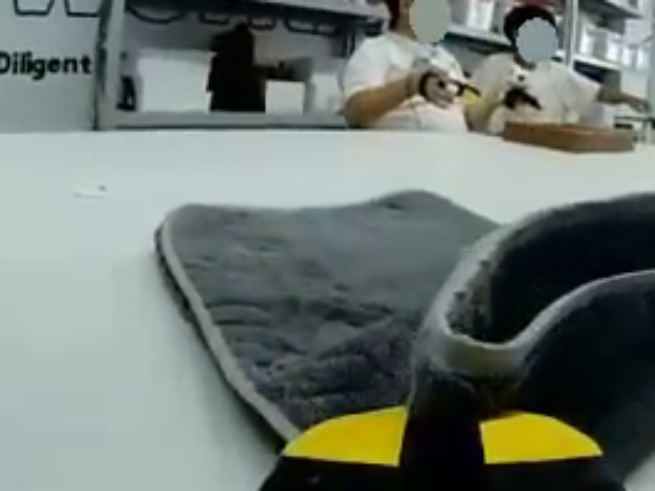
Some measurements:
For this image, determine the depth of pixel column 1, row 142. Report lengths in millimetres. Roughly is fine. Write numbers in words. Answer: eight hundred twenty-eight millimetres
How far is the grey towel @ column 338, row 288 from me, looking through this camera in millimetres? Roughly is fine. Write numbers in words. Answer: two hundred seventy-one millimetres
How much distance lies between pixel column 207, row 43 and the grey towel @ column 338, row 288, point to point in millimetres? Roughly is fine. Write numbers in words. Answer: three thousand one hundred sixty-eight millimetres
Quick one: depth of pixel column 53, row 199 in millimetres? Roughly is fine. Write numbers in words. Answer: four hundred sixty-eight millimetres
